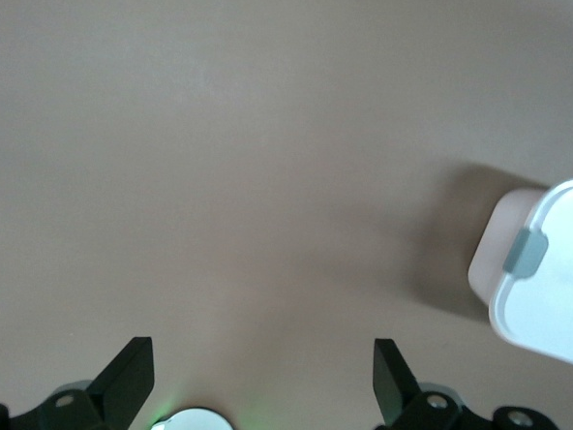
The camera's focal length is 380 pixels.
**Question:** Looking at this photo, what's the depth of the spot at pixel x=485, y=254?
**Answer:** About 58.7 centimeters.

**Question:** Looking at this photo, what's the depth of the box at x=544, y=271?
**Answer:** About 49.2 centimeters.

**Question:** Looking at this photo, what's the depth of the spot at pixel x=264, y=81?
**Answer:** About 59.5 centimeters.

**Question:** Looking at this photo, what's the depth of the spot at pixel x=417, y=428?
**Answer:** About 9.1 centimeters.

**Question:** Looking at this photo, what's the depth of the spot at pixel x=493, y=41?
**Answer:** About 57.7 centimeters.

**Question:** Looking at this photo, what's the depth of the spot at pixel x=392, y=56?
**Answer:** About 58.4 centimeters.

